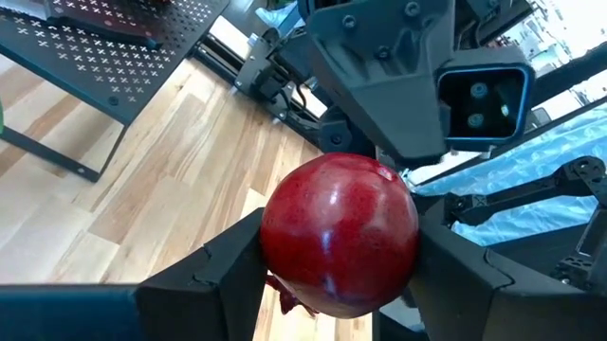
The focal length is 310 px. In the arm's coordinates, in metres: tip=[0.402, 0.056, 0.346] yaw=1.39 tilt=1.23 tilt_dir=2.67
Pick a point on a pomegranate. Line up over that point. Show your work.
Pomegranate: at (339, 233)
Going straight down, the gripper lands at: (333, 226)
Error right in the picture ≈ -0.017 m
Error up in the picture ≈ -0.019 m
Picture right, in the arm's axes = (cos(yaw), sin(yaw)) = (cos(1.39), sin(1.39)) = (0.180, 0.984)
Picture up, in the arm's axes = (-sin(yaw), cos(yaw)) = (-0.984, 0.180)
Move = error right × picture right + error up × picture up = -0.017 × (0.180, 0.984) + (-0.019) × (-0.984, 0.180) = (0.016, -0.020) m
Target = tip + move = (0.402, 0.056) + (0.016, -0.020) = (0.418, 0.036) m
Length of the move = √(0.016² + (-0.020)²) = 0.026 m
Already lined up (within 0.02 m)? 0.026 ≥ 0.02, so no
